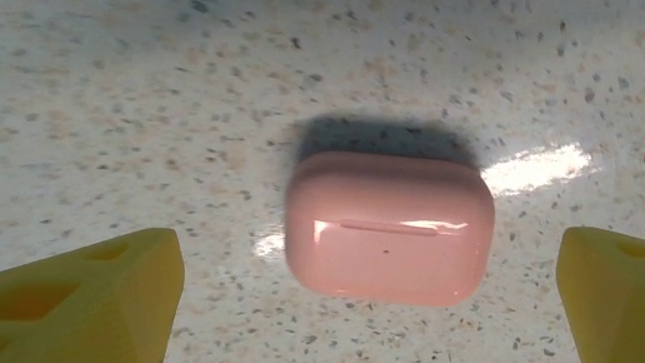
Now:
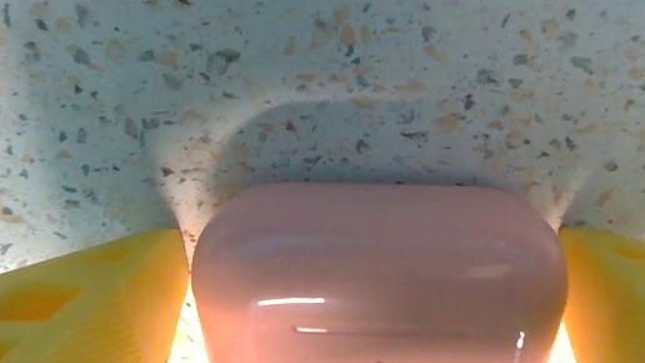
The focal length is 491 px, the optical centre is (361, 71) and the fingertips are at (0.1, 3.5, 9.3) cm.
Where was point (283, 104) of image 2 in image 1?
[341, 107]
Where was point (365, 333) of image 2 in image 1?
[380, 231]
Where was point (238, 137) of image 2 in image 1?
[314, 125]
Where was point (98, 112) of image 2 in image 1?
[238, 104]
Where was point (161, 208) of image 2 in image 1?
[263, 166]
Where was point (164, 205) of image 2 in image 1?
[265, 164]
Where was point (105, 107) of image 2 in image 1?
[243, 101]
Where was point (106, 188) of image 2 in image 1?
[233, 151]
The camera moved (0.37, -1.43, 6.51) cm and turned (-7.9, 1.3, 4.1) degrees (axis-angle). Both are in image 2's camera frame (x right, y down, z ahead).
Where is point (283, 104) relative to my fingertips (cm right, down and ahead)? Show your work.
Same point in image 1: (341, 107)
Lens distortion: small
Corrected for the turn = (341, 107) rotated by (7.9, -1.3, -4.1) degrees = (330, 41)
Parallax in y = 41 - 104 = -63 px
Pixels from centre = 41 - 71 = -30 px
Depth = (focal length * move down - pixels from centre * move ahead) / parallax = (491 * (-1.43) - (-30) * 6.51) / (-63) = (-702.13 - (-195.3)) / (-63) = -506.83 / (-63) = 8.0 cm
Right of the camera = (x - centre x) * depth / focal length = (283 - 361) * 8.0 / 491 = -1.3 cm
Down from the camera = (y - centre y) * depth / focal length = (104 - 71) * 8.0 / 491 = 0.5 cm
From the fingertips = (right, down, depth) - fingertips = (-1.3, 0.5, 8.0) - (0.1, 3.5, 9.3) = (-1.4, -3.0, -1.3) cm
Between the fingers? no
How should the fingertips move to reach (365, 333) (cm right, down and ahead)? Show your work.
Same point in image 1: (380, 231)
Lens distortion: small
Corrected for the turn = (380, 231) rotated by (7.9, -1.3, -4.1) degrees = (377, 158)
Parallax in y = 158 - 333 = -175 px
Pixels from centre = 158 - 71 = 87 px
Depth = (focal length * move down - pixels from centre * move ahead) / parallax = (491 * (-1.43) - 87 * 6.51) / (-175) = (-702.13 - 566.37) / (-175) = -1268.5 / (-175) = 7.2 cm
Right of the camera = (x - centre x) * depth / focal length = (365 - 361) * 7.2 / 491 = 0.1 cm
Down from the camera = (y - centre y) * depth / focal length = (333 - 71) * 7.2 / 491 = 3.8 cm
From the fingertips = (right, down, depth) - fingertips = (0.1, 3.8, 7.2) - (0.1, 3.5, 9.3) = (0.0, 0.3, -2.1) cm
Between the fingers? yes
